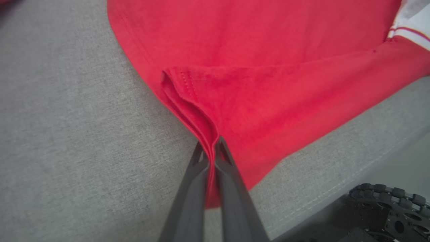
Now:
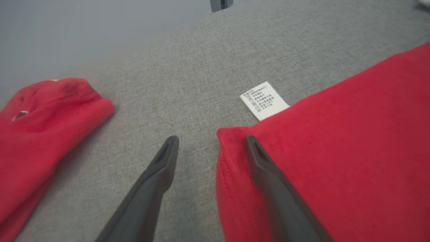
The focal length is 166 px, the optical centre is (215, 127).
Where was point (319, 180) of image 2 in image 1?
[171, 18]
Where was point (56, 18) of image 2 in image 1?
out of view
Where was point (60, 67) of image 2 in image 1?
out of view
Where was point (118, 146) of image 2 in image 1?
[36, 8]
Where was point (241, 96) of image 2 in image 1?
out of view
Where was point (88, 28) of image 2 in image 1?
out of view
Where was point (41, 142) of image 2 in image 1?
out of view
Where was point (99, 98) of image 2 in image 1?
out of view
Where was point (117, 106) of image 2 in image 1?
out of view
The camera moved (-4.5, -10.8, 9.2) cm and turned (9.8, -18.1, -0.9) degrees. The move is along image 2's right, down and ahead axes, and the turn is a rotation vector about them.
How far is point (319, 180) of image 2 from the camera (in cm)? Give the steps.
Match in image 1: (171, 18)
Lens distortion: small
Without the rotation = (171, 18) rotated by (-9.8, 18.1, 0.9) degrees = (227, 57)
Shift in y = 57 - 180 = -123 px
Pixels from centre = 57 - 127 = -70 px
Depth = (focal length * move down - pixels from centre * move ahead) / shift = (166 * (-10.8) - (-70) * 9.2) / (-123) = (-1792.8 - (-644)) / (-123) = -1148.8 / (-123) = 9.3 cm
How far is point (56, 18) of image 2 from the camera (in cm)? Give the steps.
Match in image 1: out of view, so can't triangulate
Estimated depth ~ 39.9 cm
